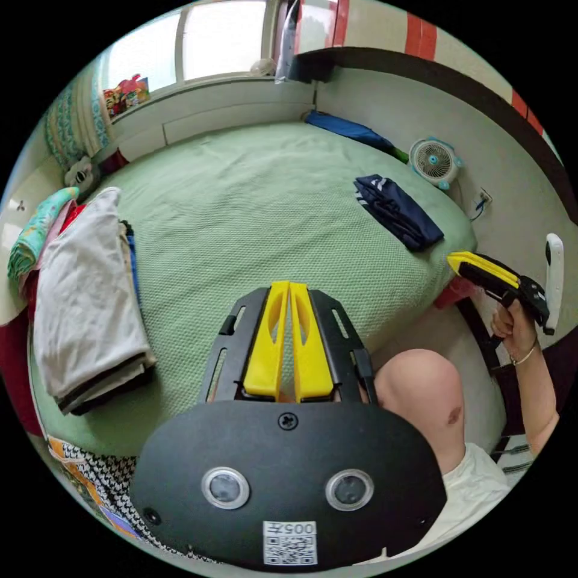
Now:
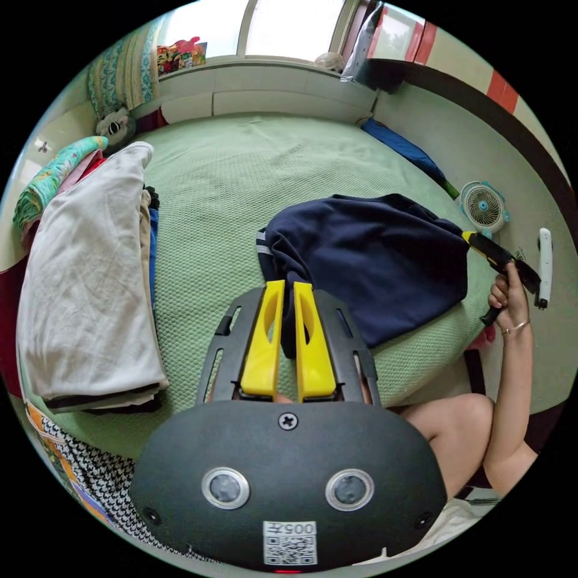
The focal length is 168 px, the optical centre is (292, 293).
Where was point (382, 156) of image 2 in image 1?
[324, 143]
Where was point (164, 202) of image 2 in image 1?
[136, 230]
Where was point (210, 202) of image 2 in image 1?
[172, 221]
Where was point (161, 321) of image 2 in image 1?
[146, 316]
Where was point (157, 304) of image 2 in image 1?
[142, 304]
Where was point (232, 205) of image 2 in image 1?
[189, 218]
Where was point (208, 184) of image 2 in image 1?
[169, 207]
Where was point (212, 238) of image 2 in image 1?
[177, 246]
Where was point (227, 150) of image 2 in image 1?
[182, 175]
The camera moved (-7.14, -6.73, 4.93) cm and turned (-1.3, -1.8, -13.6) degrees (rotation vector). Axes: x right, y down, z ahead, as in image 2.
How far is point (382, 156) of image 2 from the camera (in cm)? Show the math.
Match in image 1: (324, 143)
Lens distortion: too large to triangulate
Estimated depth ~ 59.2 cm
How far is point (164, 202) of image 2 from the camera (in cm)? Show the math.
Match in image 1: (136, 230)
Lens distortion: too large to triangulate
Estimated depth ~ 27.8 cm
